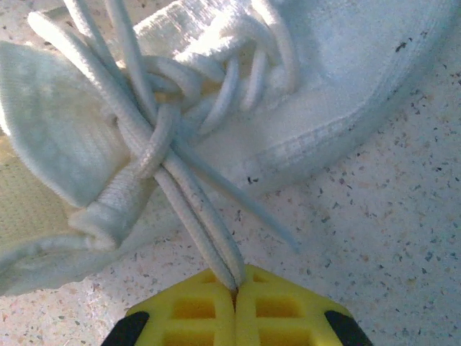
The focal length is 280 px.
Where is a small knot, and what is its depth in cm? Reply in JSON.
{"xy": [149, 161], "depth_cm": 7.5}
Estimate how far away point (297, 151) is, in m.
0.115
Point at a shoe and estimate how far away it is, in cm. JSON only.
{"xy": [269, 90], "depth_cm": 10.6}
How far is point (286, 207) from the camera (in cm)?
14.2
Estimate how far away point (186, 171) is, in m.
0.076
